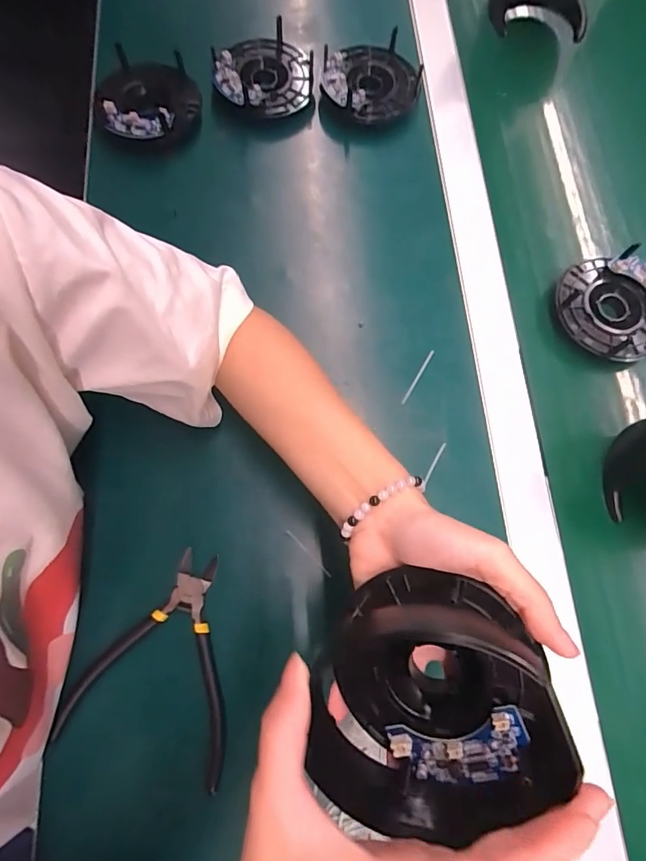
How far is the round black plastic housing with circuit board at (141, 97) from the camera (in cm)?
43.6
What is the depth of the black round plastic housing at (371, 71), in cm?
45.1
